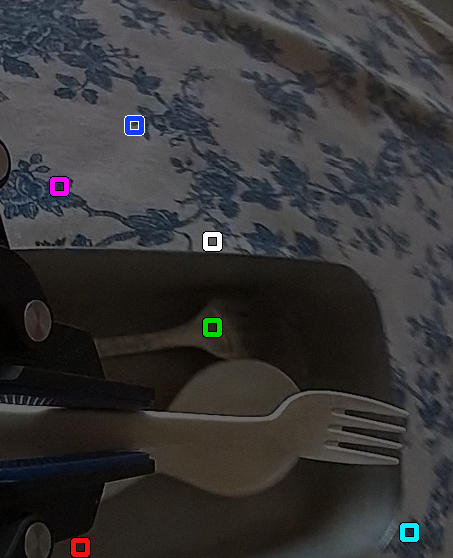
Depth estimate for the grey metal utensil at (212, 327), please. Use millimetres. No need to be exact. 217 mm
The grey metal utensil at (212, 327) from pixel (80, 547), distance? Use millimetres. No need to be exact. 104 mm
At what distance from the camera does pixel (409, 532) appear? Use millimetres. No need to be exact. 274 mm
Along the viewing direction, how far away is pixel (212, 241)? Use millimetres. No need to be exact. 249 mm
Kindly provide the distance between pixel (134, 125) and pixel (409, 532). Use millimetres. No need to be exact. 277 mm
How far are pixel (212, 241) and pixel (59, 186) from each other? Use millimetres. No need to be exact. 76 mm
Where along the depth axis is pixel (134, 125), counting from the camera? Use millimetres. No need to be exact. 244 mm
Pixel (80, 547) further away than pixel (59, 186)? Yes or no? no
